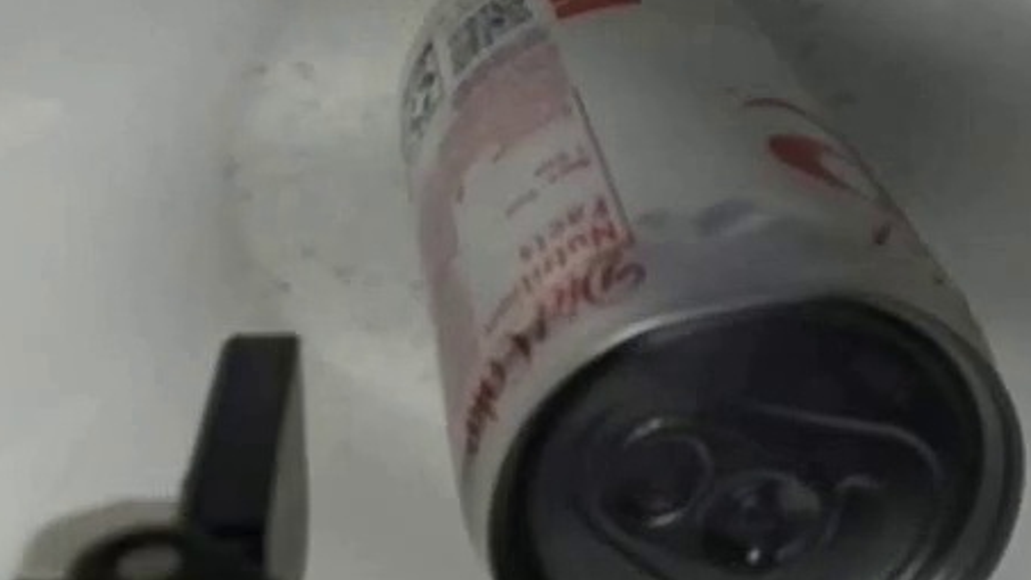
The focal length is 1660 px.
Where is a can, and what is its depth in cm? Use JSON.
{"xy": [654, 178], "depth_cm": 17.4}
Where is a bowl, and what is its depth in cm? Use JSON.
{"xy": [17, 178], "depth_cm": 19.6}
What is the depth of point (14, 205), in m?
0.197
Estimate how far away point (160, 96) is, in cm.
24.0
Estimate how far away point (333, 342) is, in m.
0.275
